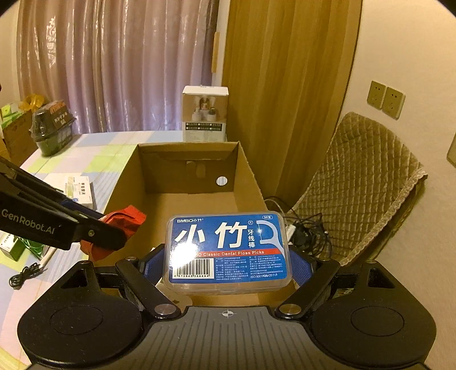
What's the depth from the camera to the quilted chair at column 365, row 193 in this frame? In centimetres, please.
roughly 55.2 centimetres

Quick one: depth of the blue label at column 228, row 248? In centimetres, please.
roughly 12.2 centimetres

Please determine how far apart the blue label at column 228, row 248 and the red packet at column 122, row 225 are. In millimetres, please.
roughly 95 millimetres

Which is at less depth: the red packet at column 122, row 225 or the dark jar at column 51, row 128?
the red packet

